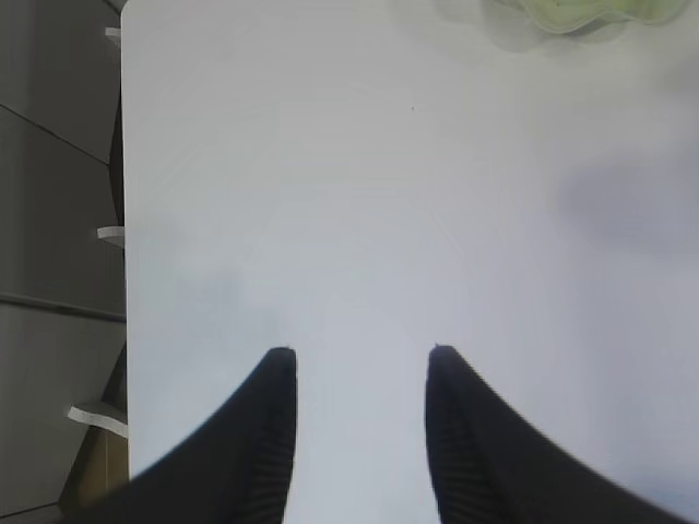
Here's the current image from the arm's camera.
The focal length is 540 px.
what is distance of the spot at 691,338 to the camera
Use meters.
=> 0.380 meters
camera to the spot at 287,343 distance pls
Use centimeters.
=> 45.5 centimeters
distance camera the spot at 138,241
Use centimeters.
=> 52.1 centimeters
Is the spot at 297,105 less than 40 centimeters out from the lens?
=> no
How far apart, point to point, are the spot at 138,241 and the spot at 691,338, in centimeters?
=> 47.1 centimeters
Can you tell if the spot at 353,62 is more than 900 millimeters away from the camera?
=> no
